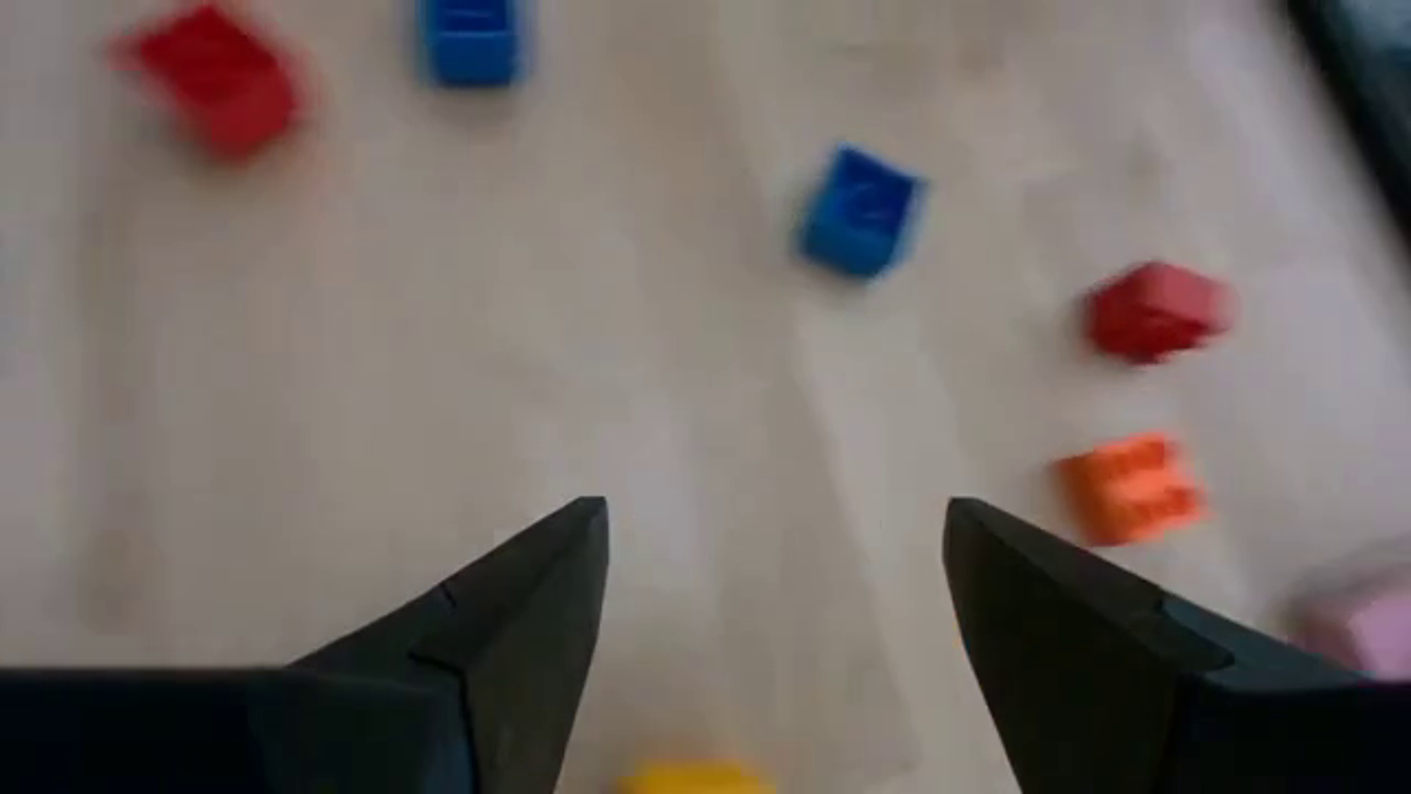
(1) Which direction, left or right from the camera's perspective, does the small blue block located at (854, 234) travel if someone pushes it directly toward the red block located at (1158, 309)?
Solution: right
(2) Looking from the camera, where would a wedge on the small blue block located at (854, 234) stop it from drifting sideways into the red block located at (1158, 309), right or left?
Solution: right
